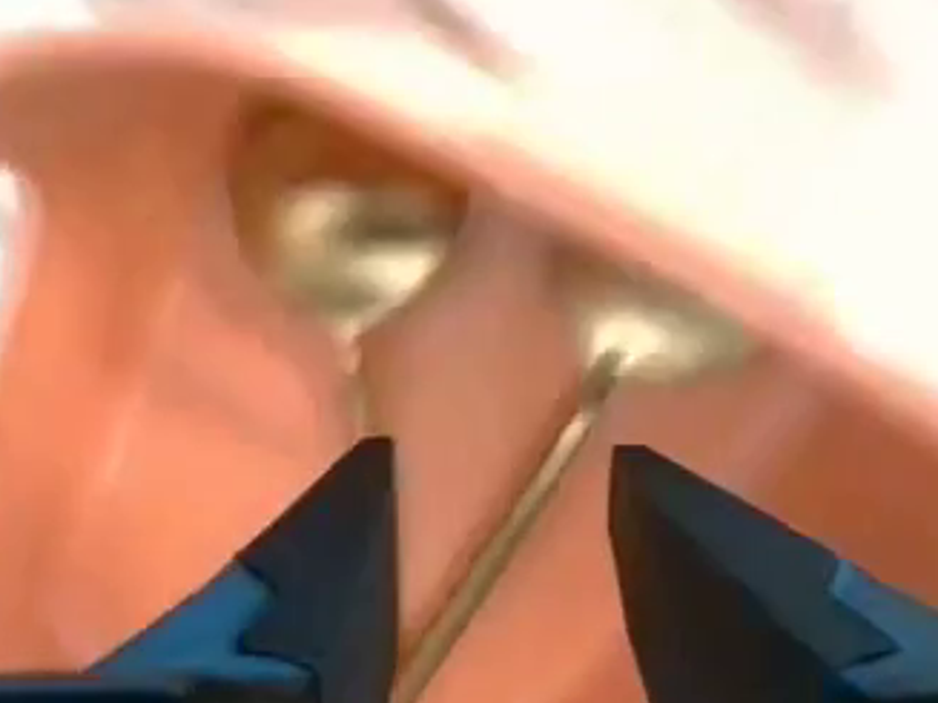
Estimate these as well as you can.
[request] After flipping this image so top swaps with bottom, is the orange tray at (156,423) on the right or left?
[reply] left
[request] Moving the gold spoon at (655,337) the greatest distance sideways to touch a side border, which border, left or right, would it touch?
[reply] left
